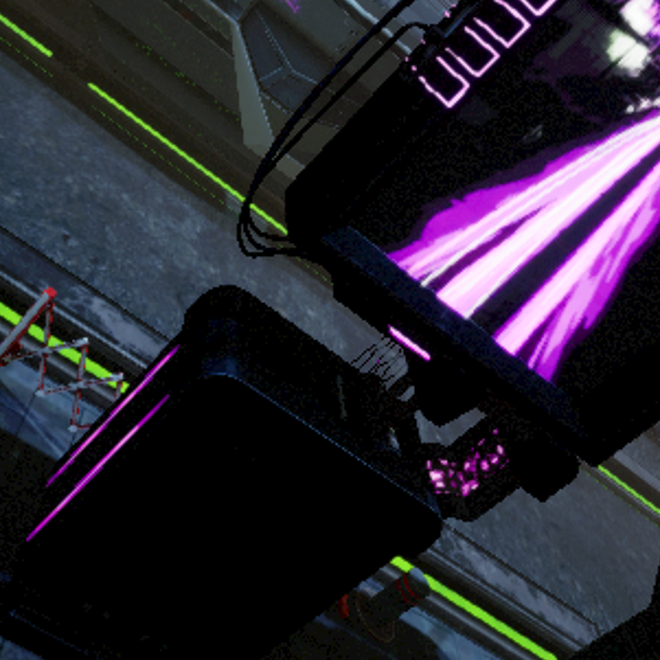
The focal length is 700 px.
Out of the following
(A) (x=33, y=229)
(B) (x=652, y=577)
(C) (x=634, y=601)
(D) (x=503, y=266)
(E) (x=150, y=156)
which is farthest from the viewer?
(B) (x=652, y=577)

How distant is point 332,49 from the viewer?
10893mm

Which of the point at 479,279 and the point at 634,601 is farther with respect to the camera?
the point at 634,601

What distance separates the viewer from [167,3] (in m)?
10.3

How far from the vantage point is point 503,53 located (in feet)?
8.37

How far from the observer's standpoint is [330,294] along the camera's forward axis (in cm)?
1402

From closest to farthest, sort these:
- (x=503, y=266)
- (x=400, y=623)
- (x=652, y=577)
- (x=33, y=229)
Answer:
(x=503, y=266), (x=400, y=623), (x=33, y=229), (x=652, y=577)

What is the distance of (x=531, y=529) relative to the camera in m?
13.4

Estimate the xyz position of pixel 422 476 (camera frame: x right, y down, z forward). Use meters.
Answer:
(0.44, 0.69, 3.81)

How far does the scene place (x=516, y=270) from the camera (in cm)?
320

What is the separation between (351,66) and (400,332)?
29.4ft

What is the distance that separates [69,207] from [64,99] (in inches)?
126

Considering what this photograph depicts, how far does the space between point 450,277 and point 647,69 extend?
1.14 meters

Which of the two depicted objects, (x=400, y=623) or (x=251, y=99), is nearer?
(x=400, y=623)

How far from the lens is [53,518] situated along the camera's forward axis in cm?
375

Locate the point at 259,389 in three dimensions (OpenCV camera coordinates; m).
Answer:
(-0.33, 0.24, 3.22)

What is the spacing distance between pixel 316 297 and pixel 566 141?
10.7 metres

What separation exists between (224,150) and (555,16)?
1038cm

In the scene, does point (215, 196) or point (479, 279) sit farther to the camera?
point (215, 196)

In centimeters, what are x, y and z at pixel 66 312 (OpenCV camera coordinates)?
(-260, -19, 675)

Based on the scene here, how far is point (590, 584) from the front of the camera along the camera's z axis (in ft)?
44.8

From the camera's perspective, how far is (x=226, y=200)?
43.3 ft

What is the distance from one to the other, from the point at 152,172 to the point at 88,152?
1426 mm
